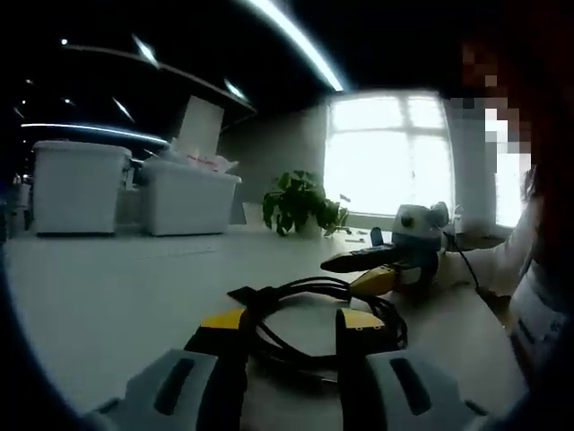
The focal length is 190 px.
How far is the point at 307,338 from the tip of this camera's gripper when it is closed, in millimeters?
64

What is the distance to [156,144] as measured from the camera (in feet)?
10.582

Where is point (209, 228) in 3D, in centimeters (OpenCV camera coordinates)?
(-33.0, 3.7, 69.2)

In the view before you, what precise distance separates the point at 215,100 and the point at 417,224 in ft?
11.624

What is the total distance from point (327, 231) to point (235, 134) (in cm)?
358.5

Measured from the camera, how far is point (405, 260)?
0.218m

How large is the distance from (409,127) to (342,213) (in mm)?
1961

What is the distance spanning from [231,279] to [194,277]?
6.2cm

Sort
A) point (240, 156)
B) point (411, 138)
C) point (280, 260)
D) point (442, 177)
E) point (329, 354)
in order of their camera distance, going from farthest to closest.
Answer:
1. point (240, 156)
2. point (411, 138)
3. point (442, 177)
4. point (280, 260)
5. point (329, 354)

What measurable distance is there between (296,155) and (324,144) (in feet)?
1.567

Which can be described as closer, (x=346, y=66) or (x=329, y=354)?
(x=329, y=354)

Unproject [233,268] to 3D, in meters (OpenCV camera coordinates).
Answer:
(-0.111, 0.092, 0.331)

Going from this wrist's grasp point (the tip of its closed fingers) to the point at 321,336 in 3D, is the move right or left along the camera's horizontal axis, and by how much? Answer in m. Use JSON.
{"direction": "right", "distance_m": 0.029}

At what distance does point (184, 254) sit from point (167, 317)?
0.265 m

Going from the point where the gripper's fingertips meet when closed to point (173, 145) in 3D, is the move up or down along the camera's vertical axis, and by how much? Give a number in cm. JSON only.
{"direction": "up", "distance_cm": 30.1}

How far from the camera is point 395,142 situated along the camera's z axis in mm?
2024

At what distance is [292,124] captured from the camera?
285.7cm

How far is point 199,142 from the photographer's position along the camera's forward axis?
2.571 metres

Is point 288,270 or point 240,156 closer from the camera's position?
point 288,270

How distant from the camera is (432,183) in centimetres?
178.3

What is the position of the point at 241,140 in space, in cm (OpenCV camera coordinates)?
(-104.9, -158.9, 350.2)

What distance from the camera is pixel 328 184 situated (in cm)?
252.6

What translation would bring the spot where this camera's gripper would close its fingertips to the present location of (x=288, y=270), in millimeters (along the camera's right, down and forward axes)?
(-7, 48, 230)

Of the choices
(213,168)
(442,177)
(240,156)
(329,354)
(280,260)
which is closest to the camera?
(329,354)

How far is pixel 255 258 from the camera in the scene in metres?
0.429

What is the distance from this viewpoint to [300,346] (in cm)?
13.5
